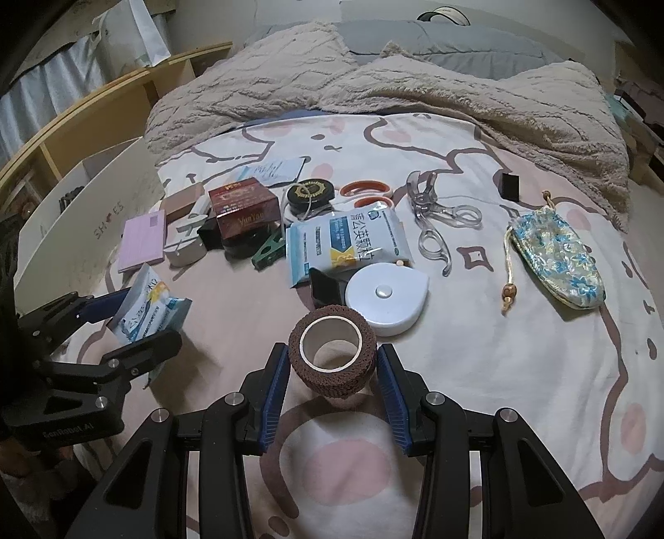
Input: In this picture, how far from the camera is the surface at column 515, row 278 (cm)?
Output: 16.4
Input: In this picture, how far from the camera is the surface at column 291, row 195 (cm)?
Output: 24.8
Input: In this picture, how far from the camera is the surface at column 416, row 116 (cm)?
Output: 33.2
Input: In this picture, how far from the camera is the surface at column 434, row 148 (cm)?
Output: 30.6
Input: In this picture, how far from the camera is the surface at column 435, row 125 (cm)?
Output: 32.3
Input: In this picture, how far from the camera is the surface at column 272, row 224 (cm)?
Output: 22.5
